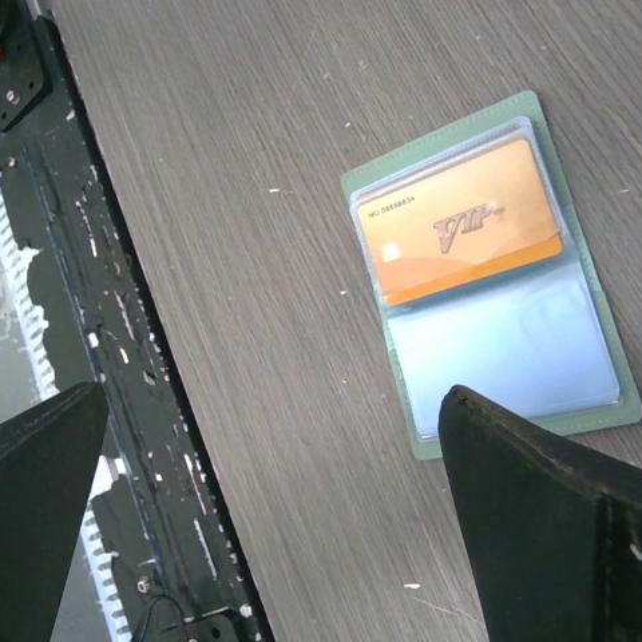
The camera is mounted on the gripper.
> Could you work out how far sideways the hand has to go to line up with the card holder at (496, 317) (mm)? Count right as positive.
105
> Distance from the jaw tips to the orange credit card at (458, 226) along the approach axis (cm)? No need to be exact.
13
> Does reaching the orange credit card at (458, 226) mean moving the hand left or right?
right
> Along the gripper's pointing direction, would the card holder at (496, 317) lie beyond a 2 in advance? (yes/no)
yes
